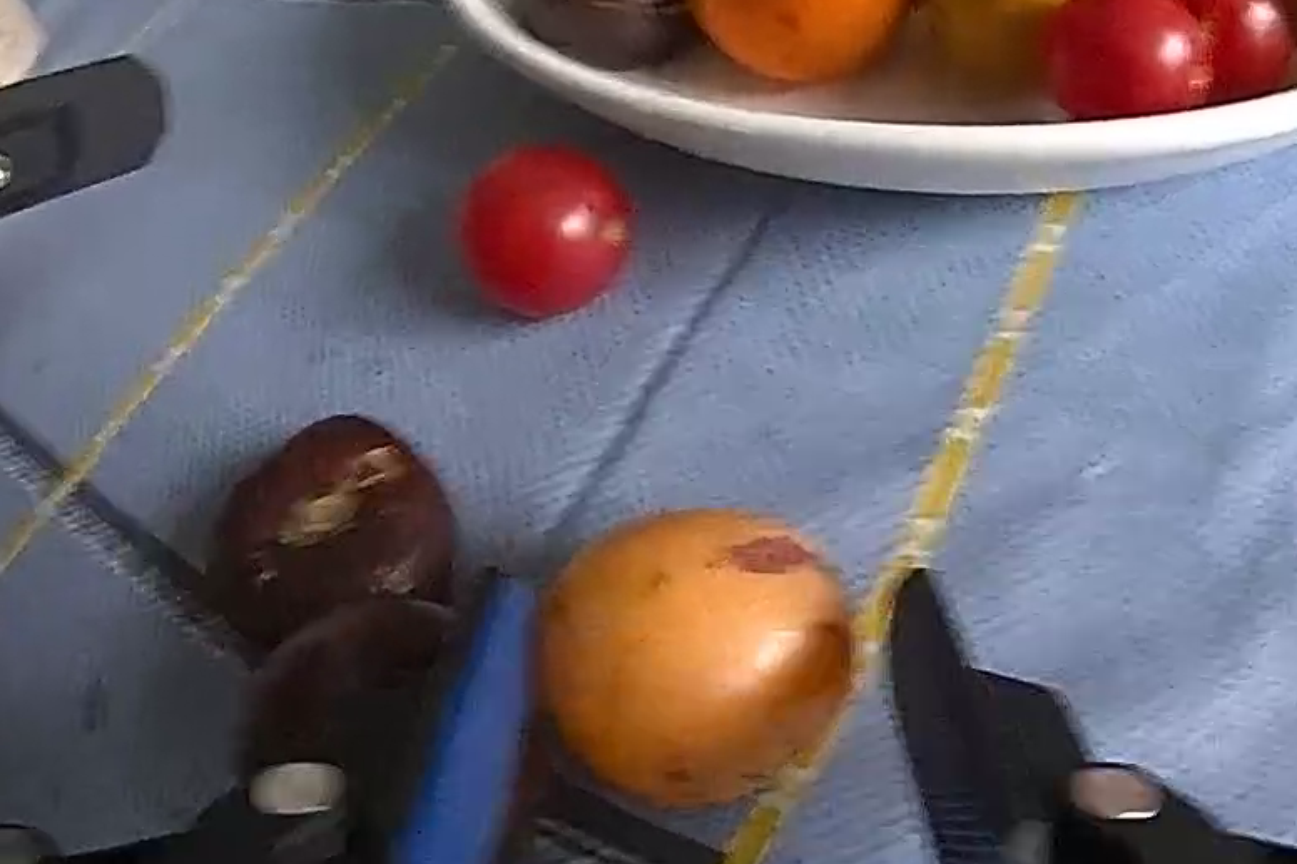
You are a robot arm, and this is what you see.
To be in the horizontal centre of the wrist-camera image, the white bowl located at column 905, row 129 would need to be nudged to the left.
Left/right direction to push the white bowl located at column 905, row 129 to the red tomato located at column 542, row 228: left.
